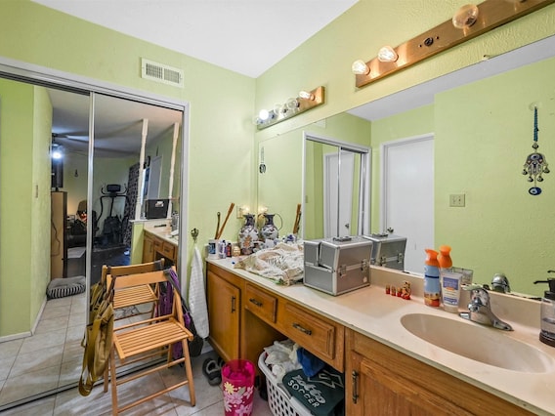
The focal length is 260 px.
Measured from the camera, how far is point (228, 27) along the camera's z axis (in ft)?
6.02

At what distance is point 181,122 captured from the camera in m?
2.16

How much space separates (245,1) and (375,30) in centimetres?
82

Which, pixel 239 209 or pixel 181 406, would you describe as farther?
pixel 239 209

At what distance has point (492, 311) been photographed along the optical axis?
1123 mm

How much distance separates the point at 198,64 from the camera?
2193 millimetres

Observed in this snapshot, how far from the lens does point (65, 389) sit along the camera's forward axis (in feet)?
5.55

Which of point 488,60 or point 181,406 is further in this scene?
point 181,406

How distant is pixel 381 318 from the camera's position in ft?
3.56

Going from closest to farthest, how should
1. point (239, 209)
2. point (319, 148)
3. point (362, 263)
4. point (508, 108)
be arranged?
point (508, 108), point (362, 263), point (319, 148), point (239, 209)

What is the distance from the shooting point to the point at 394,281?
1.44m

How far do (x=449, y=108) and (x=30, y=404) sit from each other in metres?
2.98

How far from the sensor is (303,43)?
80.1 inches

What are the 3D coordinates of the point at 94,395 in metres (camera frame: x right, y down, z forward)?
(-1.24, 1.26, 1.67)

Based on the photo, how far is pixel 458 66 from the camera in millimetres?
1239

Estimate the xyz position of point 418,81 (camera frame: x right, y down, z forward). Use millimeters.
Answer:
(728, -658, 1382)

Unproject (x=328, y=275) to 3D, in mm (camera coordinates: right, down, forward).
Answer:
(262, 353, 1357)

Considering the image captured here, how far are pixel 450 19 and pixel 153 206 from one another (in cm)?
223

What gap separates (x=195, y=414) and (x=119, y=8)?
2629 mm

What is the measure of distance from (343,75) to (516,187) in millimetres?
1168

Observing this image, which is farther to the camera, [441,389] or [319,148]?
[319,148]

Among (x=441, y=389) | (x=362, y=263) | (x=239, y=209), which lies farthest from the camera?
(x=239, y=209)

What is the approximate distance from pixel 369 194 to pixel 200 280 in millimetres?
1475
